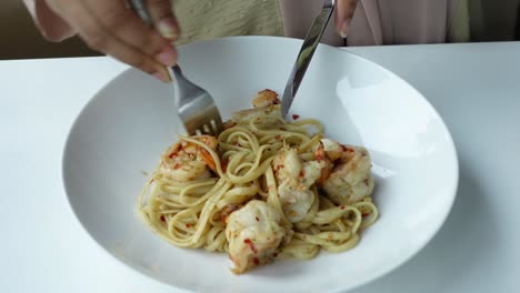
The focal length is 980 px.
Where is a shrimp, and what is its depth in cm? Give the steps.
Location: (253, 235)
Opposite edges: (239, 273), (266, 202)
Span in pixels = sqrt((266 - 239)**2 + (273 - 202)**2) = 76 px
Physical span ~ 4.9 cm
Depth = focal length * physical span / span in pixels = 980 * 4.9 / 76 = 63.2 cm
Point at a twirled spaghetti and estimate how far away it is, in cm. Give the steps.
Location: (260, 190)
Opposite edges: (142, 192), (371, 188)
Span in pixels = sqrt((371 - 142)**2 + (192 - 188)**2) = 229 px
Physical span ~ 16.0 cm
Depth = focal length * physical span / span in pixels = 980 * 16.0 / 229 = 68.5 cm
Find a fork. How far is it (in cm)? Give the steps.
Location: (196, 107)
Opposite edges: (172, 67), (216, 135)
Span in pixels = sqrt((216 - 172)**2 + (135 - 67)**2) = 81 px
Physical span ~ 5.9 cm
Depth = focal length * physical span / span in pixels = 980 * 5.9 / 81 = 71.4 cm
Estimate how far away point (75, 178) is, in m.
0.678
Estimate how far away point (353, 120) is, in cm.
75.2
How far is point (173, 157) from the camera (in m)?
0.699
